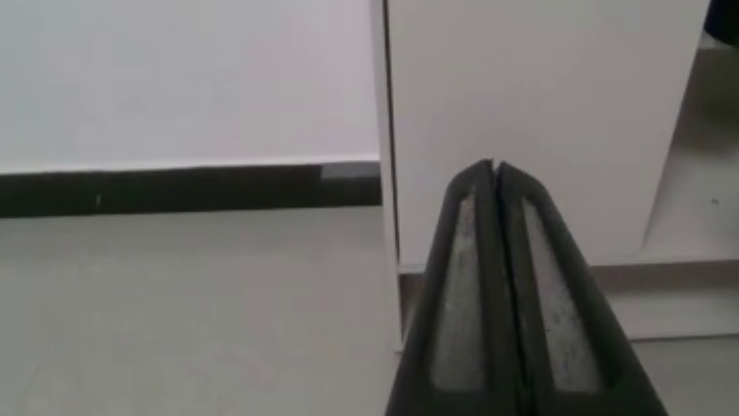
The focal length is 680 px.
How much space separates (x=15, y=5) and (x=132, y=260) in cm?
29.8

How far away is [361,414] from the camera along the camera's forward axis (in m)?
0.662

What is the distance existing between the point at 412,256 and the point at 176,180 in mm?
377

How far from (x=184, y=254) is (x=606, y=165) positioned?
514 mm

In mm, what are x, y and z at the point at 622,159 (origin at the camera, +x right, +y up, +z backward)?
(207, 40, -534)

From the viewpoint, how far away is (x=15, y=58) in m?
0.757

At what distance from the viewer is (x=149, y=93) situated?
78.1cm

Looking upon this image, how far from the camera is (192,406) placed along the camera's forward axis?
683mm

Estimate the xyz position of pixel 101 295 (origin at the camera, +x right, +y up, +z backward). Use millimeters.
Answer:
(-298, -99, -794)

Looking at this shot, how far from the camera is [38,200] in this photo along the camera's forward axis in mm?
866

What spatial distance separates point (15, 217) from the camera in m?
0.883

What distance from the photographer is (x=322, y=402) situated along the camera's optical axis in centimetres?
67.5

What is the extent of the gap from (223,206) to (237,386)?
0.257 m

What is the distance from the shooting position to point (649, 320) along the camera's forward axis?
0.705 metres

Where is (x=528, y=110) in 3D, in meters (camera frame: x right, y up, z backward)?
(0.120, 0.074, -0.501)

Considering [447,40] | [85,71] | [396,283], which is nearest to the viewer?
[447,40]

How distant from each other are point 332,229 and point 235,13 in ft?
0.904

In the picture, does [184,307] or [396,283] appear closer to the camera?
[396,283]

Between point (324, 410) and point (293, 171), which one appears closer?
point (324, 410)

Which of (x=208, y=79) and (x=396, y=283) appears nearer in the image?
(x=396, y=283)

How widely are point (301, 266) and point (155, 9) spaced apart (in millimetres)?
317

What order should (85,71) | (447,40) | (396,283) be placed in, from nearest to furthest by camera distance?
(447,40) < (396,283) < (85,71)

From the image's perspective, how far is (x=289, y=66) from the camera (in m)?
0.758
